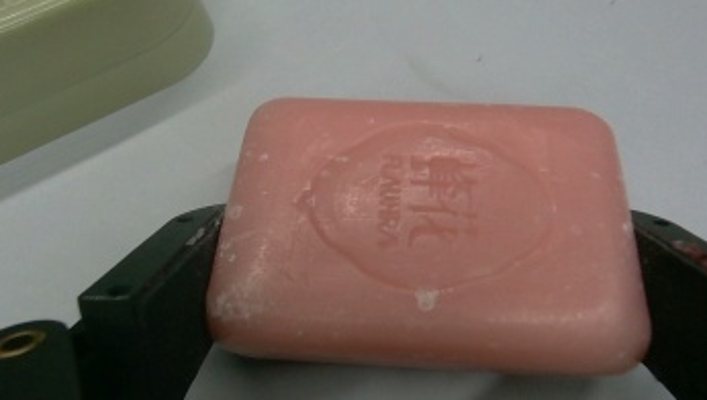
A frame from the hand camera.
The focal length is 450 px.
How far back from the lens is the soap dish at (50,52)?
A) 18.7 cm
B) 11.0 cm
Answer: B
what is distance of point (223,231) to the camera
A) 14.7 cm
B) 7.8 cm
C) 27.4 cm
Answer: B
Tell me which of point (505,31) and point (144,282) is more distant from the lens.
A) point (144,282)
B) point (505,31)
Answer: B
How far would I have to move to get from point (554,396) to the soap dish at (50,52) in a straight line?
A) 14.0 cm
B) 7.1 cm
Answer: A
Find the distance between point (227,3) and the camera.
A) 10.5 cm
B) 7.4 cm
C) 14.9 cm
D) 21.1 cm
Answer: C
How long would a straight line from point (144,282) to point (227,3) be?
A) 11.5 cm
B) 4.9 cm
C) 7.5 cm
Answer: A
